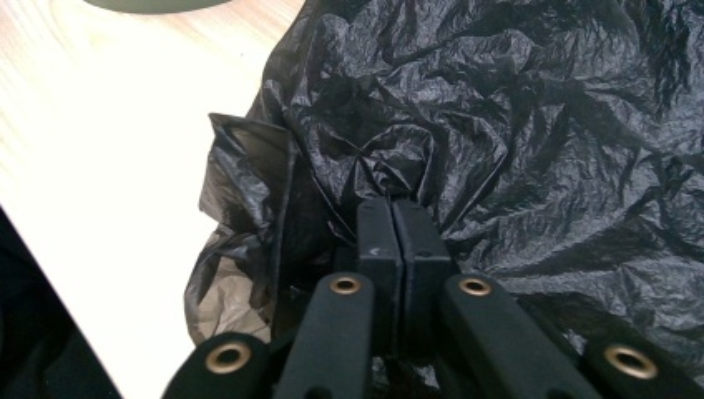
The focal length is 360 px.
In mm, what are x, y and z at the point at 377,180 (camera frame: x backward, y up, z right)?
(-125, 7, 9)

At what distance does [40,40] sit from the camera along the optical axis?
17.5 cm

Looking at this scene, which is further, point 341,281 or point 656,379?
point 341,281

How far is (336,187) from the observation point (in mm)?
122

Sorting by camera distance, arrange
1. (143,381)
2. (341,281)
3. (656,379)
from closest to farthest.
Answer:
1. (656,379)
2. (341,281)
3. (143,381)

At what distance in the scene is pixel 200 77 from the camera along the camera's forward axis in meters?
0.159

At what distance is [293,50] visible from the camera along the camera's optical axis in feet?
0.508

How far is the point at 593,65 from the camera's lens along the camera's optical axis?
0.155 metres

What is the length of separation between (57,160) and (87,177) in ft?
0.054

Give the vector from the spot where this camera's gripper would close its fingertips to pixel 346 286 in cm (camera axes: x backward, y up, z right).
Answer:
(3.9, -1.1, -1.0)

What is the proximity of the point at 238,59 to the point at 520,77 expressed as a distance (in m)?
0.124

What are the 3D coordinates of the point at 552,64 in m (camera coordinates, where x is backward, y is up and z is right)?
(-0.157, 0.059, 0.088)

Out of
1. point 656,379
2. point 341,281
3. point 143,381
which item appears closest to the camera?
point 656,379

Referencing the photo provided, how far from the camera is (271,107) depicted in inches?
5.36

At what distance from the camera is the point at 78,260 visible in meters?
0.143

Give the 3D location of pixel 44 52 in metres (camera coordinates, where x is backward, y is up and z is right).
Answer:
(-0.171, 0.070, -0.147)

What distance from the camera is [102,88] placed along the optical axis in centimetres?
16.3

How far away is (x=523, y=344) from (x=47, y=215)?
0.179 metres

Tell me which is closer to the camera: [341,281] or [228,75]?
[341,281]

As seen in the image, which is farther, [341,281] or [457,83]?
[457,83]

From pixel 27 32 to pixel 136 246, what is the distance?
0.129 m

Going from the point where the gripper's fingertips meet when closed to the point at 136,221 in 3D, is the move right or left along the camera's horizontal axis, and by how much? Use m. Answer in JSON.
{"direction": "left", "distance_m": 0.097}

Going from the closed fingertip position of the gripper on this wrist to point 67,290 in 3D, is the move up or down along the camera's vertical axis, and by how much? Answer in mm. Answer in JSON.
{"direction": "down", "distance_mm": 29}

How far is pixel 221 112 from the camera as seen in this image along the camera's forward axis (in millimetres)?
154

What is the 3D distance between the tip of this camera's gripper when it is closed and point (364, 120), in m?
0.046

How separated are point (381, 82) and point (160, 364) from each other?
0.139 metres

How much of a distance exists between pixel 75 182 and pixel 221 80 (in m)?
0.075
